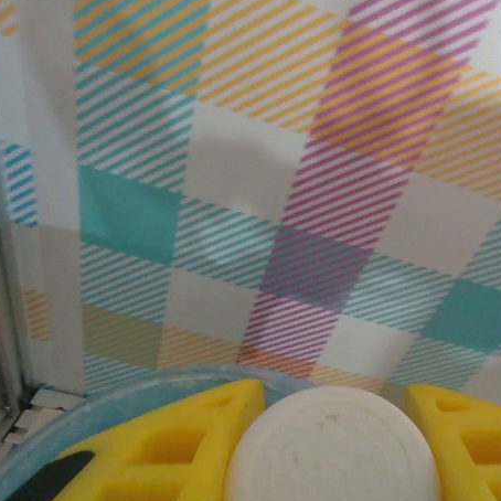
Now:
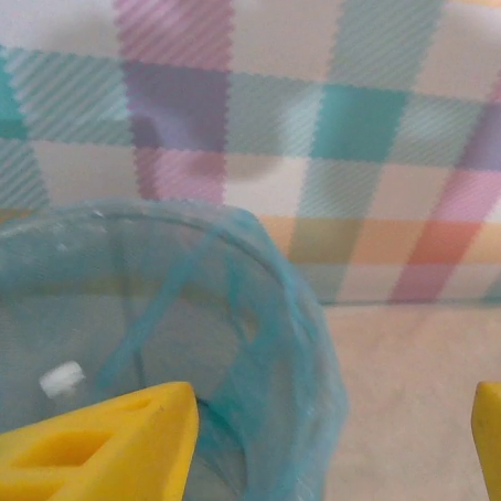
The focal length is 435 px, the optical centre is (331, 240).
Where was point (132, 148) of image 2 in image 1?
[257, 293]
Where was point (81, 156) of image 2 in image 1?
[209, 287]
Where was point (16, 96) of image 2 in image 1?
[176, 233]
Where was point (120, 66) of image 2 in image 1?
[276, 229]
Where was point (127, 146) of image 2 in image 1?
[253, 290]
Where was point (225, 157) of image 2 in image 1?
[339, 317]
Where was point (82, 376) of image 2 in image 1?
out of view
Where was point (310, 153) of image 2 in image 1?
[420, 331]
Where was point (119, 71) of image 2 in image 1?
[273, 232]
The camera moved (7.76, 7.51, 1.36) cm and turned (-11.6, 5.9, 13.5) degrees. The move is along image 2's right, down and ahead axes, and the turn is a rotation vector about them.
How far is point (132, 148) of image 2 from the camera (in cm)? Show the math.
Match in image 1: (257, 293)
Lens distortion: small
With the camera's turn undone = (257, 293) rotated by (11.6, -5.9, -13.5) degrees = (215, 227)
Parallax in x = 215 - 132 = 83 px
Pixels from centre = 215 - 331 = -116 px
Depth = (focal length * move right - pixels from centre * move ahead) / parallax = (435 * 7.76 - (-116) * 1.36) / 83 = (3375.6 - (-157.76)) / 83 = 3533.36 / 83 = 42.6 cm
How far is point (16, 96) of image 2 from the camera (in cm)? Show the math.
Match in image 1: (176, 233)
Lens distortion: too large to triangulate
Depth ~ 36.3 cm
